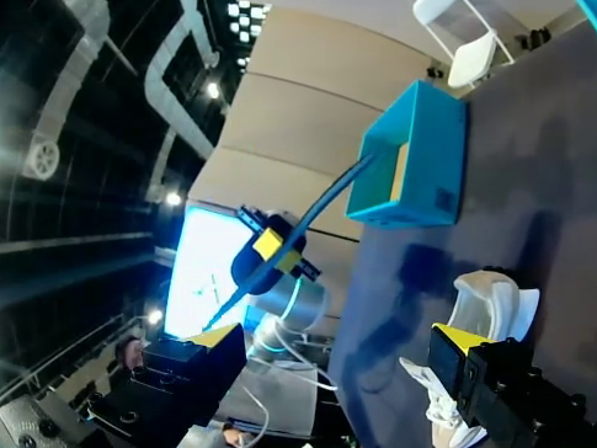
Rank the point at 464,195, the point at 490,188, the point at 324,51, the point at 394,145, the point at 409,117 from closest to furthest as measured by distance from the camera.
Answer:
the point at 490,188
the point at 464,195
the point at 409,117
the point at 394,145
the point at 324,51

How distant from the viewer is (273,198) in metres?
2.157

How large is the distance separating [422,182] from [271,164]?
6.661 ft

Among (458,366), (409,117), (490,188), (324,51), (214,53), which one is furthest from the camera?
(214,53)

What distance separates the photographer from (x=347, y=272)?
6.986ft

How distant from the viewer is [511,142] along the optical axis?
0.322 metres

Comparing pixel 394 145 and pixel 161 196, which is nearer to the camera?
pixel 394 145

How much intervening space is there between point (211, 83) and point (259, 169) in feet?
13.916

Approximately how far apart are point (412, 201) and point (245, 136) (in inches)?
86.39

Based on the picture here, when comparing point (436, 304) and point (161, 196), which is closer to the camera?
point (436, 304)

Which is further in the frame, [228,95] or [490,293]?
[228,95]

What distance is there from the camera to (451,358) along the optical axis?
7.7 cm

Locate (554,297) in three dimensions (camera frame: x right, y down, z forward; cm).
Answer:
(31.2, 9.0, 19.3)

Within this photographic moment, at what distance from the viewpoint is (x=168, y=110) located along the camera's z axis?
14.551 feet

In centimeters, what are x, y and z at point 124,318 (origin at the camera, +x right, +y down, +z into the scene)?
(-395.6, 198.6, 455.7)

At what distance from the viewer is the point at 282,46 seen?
216.9 centimetres

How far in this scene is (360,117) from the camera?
2395 mm

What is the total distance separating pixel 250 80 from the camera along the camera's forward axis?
2.286 metres

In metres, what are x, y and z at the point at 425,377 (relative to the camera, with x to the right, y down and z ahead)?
(0.136, 0.172, 0.227)

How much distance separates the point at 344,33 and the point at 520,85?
2486 mm

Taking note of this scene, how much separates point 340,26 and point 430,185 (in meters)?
2.565

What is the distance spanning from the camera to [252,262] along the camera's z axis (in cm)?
34.9

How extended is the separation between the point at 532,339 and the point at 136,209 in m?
5.693
